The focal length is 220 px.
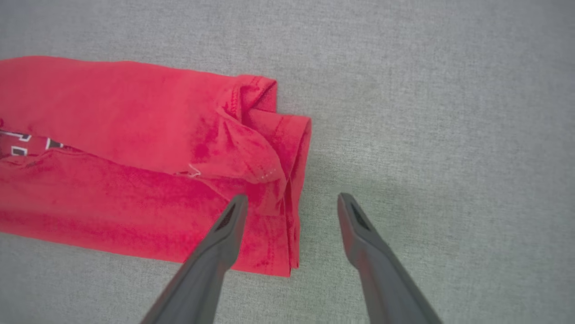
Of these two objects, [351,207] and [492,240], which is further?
[492,240]

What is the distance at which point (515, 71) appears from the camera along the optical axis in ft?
0.574

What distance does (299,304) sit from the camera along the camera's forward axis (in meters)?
0.163

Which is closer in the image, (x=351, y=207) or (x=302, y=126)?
(x=351, y=207)

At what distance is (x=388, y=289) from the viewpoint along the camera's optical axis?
6.4cm

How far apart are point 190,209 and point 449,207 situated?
189mm

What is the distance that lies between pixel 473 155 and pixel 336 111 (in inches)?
4.20

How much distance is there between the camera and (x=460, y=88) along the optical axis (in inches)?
6.81

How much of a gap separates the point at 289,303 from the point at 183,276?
0.419 ft

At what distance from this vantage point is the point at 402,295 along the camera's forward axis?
60 millimetres

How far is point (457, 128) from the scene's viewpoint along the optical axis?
16.7 centimetres

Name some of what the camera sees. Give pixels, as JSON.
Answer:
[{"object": "red hem", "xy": [270, 180]}]

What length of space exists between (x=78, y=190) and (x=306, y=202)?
17.9 centimetres

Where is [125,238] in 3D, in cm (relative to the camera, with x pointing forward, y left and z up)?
(17.1, 12.8, -6.1)

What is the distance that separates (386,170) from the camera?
0.165 meters

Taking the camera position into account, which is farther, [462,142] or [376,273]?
[462,142]

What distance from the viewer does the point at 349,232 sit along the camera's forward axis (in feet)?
0.291

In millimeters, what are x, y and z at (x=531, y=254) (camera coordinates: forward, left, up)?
(152, -175, -68)
